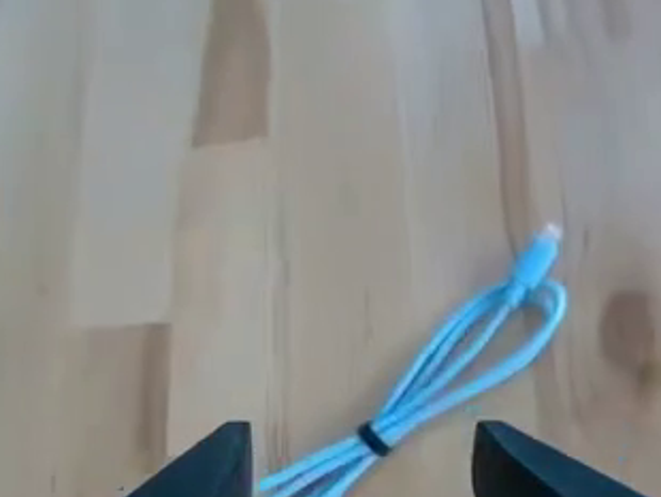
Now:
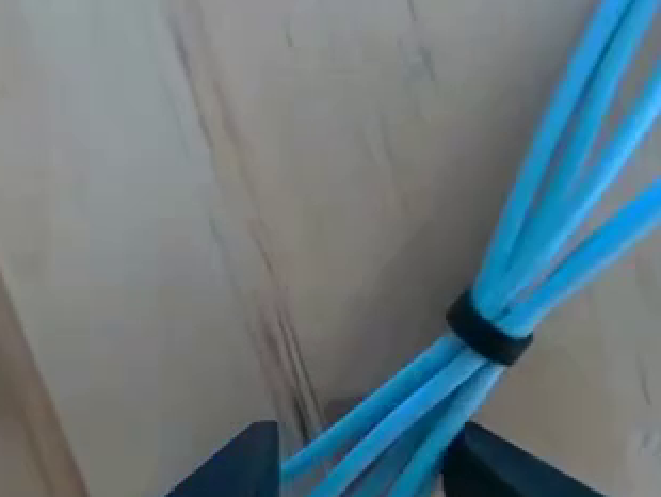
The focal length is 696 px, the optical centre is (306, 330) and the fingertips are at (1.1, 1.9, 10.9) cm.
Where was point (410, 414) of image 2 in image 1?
[325, 469]
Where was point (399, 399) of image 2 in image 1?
[321, 461]
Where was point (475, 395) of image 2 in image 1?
[362, 465]
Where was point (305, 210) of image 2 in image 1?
[308, 383]
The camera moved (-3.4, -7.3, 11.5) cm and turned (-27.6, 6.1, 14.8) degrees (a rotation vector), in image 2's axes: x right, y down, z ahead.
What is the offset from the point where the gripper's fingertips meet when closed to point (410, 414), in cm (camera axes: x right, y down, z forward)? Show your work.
Match in image 1: (325, 469)
Lens distortion: small
With the camera's turn undone = (325, 469) rotated by (27.6, -6.1, -14.8) degrees = (241, 130)
Parallax in y = 130 - 414 = -284 px
Pixels from centre = 130 - 330 = -200 px
Depth = (focal length * move down - pixels from centre * move ahead) / parallax = (696 * (-7.3) - (-200) * 11.5) / (-284) = (-5080.8 - (-2300)) / (-284) = -2780.8 / (-284) = 9.8 cm
Right of the camera = (x - centre x) * depth / focal length = (410 - 306) * 9.8 / 696 = 1.5 cm
Down from the camera = (y - centre y) * depth / focal length = (414 - 330) * 9.8 / 696 = 1.2 cm
From the fingertips = (right, down, depth) - fingertips = (1.5, 1.2, 9.8) - (1.1, 1.9, 10.9) = (0.4, -0.7, -1.1) cm
If I closed now, would that point be between the fingertips? maybe
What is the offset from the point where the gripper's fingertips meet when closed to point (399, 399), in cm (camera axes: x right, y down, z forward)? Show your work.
Match in image 1: (321, 461)
Lens distortion: small
With the camera's turn undone = (321, 461) rotated by (27.6, -6.1, -14.8) degrees = (235, 123)
Parallax in y = 123 - 399 = -276 px
Pixels from centre = 123 - 330 = -207 px
Depth = (focal length * move down - pixels from centre * move ahead) / parallax = (696 * (-7.3) - (-207) * 11.5) / (-276) = (-5080.8 - (-2380.5)) / (-276) = -2700.3 / (-276) = 9.8 cm
Right of the camera = (x - centre x) * depth / focal length = (399 - 306) * 9.8 / 696 = 1.3 cm
Down from the camera = (y - centre y) * depth / focal length = (399 - 330) * 9.8 / 696 = 1.0 cm
From the fingertips = (right, down, depth) - fingertips = (1.3, 1.0, 9.8) - (1.1, 1.9, 10.9) = (0.2, -0.9, -1.1) cm
If I closed now, would that point be between the fingertips? maybe
